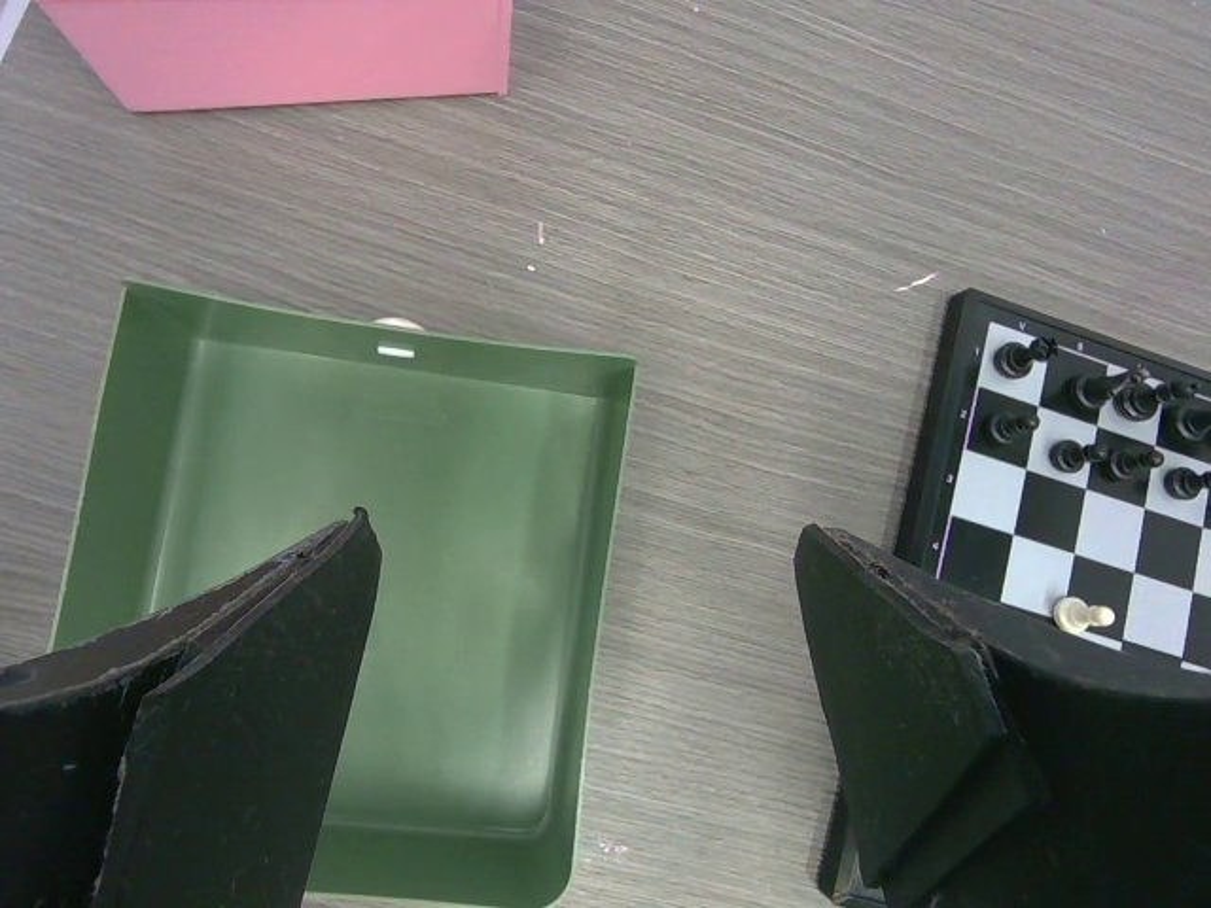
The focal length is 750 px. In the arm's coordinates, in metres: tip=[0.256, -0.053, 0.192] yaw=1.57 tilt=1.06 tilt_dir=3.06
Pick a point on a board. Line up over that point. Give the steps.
Board: at (956, 456)
Going straight down, the gripper lands at: (532, 571)
Offset right in the image ≈ 0.191 m
Offset up in the image ≈ 0.051 m
Image right, in the arm's axes = (cos(yaw), sin(yaw)) = (cos(1.57), sin(1.57)) = (0.001, 1.000)
Image up, in the arm's axes = (-sin(yaw), cos(yaw)) = (-1.000, 0.001)
Move = offset right × image right + offset up × image up = 0.191 × (0.001, 1.000) + 0.051 × (-1.000, 0.001) = (-0.051, 0.191) m
Goal = tip + move = (0.256, -0.053) + (-0.051, 0.191) = (0.205, 0.138) m
Distance to move = √((-0.051)² + 0.191²) = 0.198 m
Lined up before moving (within 0.02 m)? 0.198 ≥ 0.02, so no
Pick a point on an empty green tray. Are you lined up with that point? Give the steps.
Empty green tray: at (610, 492)
Going straight down, the gripper lands at: (532, 571)
Offset right in the image ≈ 0.028 m
Offset up in the image ≈ 0.030 m
Image right, in the arm's axes = (cos(yaw), sin(yaw)) = (cos(1.57), sin(1.57)) = (0.001, 1.000)
Image up, in the arm's axes = (-sin(yaw), cos(yaw)) = (-1.000, 0.001)
Move = offset right × image right + offset up × image up = 0.028 × (0.001, 1.000) + 0.030 × (-1.000, 0.001) = (-0.030, 0.028) m
Goal = tip + move = (0.256, -0.053) + (-0.030, 0.028) = (0.226, -0.025) m
Distance to move = √((-0.030)² + 0.028²) = 0.041 m
Lined up (within 0.02 m)? 0.041 ≥ 0.02, so no
